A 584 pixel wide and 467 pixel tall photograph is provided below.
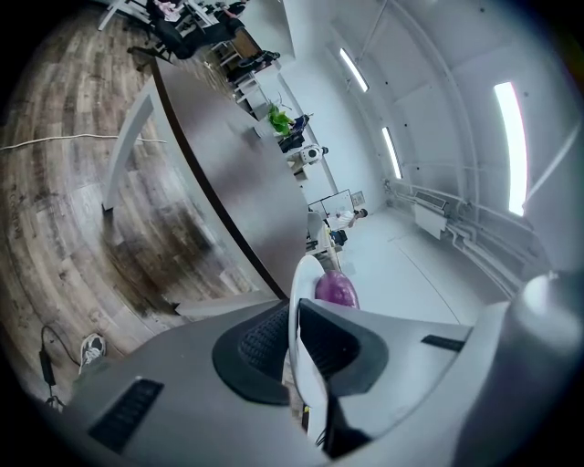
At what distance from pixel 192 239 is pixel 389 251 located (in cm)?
344.8

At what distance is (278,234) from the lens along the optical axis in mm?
444

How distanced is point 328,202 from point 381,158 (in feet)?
7.26

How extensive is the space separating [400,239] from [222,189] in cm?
376.7

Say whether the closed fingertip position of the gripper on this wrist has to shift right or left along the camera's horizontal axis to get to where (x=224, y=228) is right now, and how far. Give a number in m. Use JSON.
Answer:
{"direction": "left", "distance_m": 0.148}

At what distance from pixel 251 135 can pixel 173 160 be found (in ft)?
1.53

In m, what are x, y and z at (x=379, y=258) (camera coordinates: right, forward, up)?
(1.857, 2.704, -0.568)

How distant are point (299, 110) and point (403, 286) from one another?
5089 mm

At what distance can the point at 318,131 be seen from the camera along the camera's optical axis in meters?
3.57

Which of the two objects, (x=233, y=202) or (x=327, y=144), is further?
(x=327, y=144)

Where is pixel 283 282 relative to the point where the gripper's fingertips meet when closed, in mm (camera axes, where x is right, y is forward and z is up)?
(-35, 239, -77)

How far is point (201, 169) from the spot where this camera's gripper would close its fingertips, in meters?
0.27

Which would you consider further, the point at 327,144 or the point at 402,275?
the point at 327,144

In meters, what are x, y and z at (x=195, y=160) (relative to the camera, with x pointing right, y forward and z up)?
(-0.185, 0.212, 0.136)

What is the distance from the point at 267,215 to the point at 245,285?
1.05 metres

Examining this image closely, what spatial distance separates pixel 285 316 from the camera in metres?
0.09

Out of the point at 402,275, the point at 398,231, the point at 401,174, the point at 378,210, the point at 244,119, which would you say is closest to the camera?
the point at 244,119

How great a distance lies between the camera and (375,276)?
2.38 metres

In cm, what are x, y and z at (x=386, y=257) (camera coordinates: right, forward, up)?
(199.5, 262.9, -54.3)

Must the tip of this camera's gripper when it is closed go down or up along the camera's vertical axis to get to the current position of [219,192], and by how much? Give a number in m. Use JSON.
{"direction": "up", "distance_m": 0.132}

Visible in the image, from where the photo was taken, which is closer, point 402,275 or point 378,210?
point 402,275

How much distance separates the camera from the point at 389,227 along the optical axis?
134.02 inches

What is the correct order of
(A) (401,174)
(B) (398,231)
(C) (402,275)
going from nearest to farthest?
(C) (402,275) → (A) (401,174) → (B) (398,231)

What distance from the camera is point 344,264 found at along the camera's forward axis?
96.11 inches

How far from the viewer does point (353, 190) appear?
4172mm

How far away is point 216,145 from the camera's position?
0.28m

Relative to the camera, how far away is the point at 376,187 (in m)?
4.07
